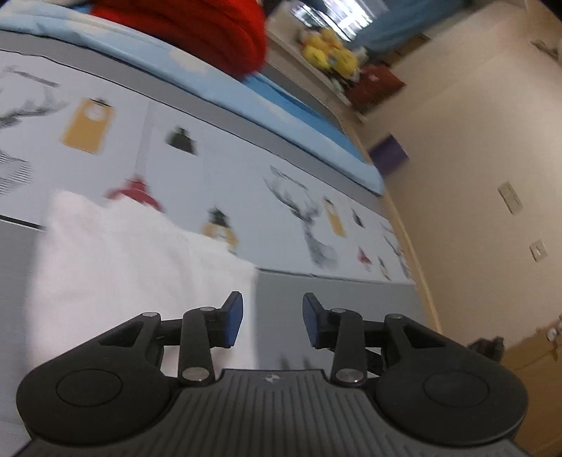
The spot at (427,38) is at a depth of 143.9 centimetres.
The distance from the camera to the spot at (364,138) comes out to 155.6 centimetres.
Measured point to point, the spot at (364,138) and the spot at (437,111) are 58.8 centimetres apart.
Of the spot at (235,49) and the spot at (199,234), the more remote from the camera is the spot at (235,49).
